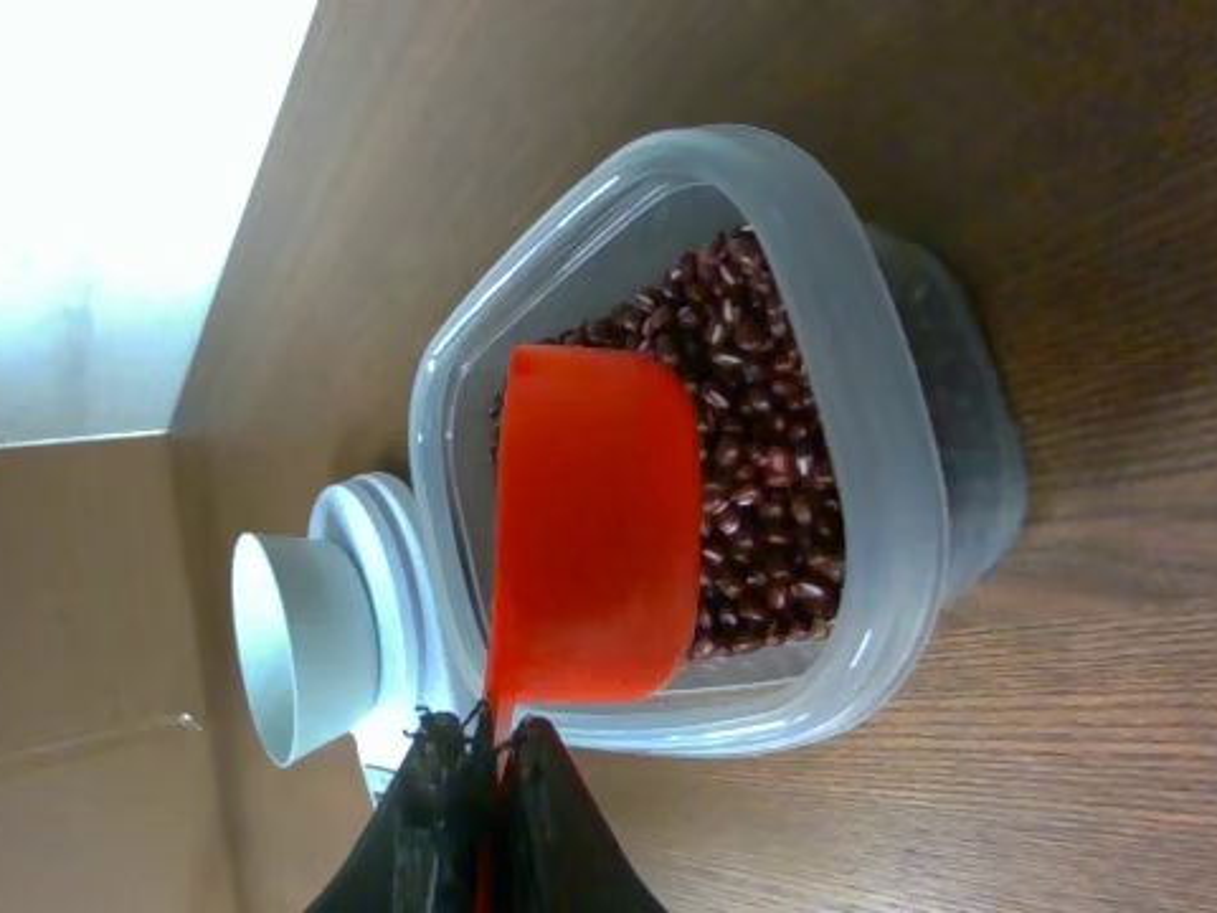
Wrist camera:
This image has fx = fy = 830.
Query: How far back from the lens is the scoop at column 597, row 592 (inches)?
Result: around 3.6 in
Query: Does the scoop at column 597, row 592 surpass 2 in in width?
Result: no
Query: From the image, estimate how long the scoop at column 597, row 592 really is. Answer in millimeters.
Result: around 45 mm
